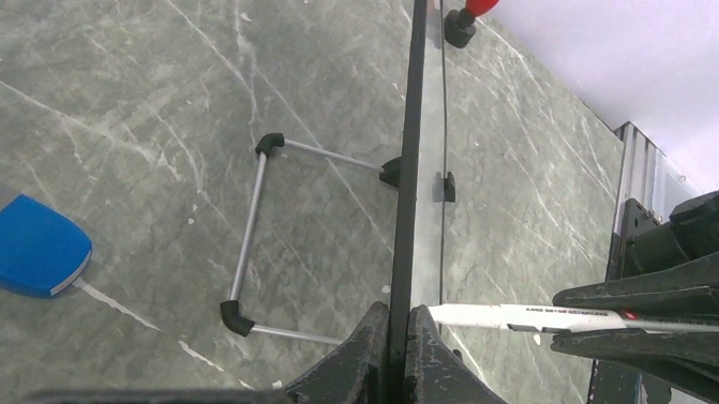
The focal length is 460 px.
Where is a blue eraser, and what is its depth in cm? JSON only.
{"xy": [30, 247], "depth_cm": 23.0}
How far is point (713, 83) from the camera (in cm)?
66.9
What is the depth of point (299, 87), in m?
0.396
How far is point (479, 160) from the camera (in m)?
0.494
